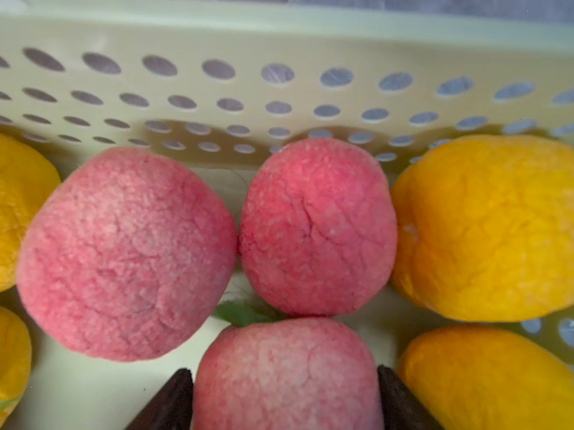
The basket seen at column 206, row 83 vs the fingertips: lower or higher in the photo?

higher

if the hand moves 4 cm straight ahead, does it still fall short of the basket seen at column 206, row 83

no

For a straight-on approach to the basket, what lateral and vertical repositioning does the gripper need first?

2.3 cm left, then 8.7 cm up

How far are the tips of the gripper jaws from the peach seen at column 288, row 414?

2.9 cm

